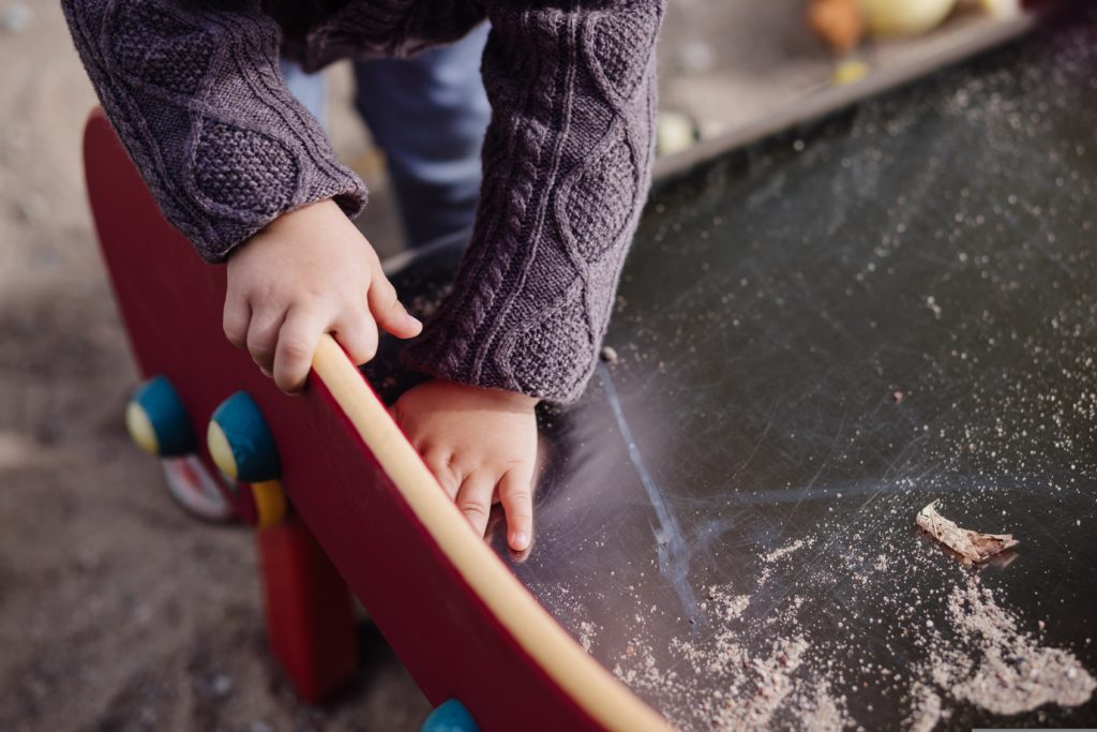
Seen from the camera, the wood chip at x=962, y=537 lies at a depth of 53.2 centimetres.
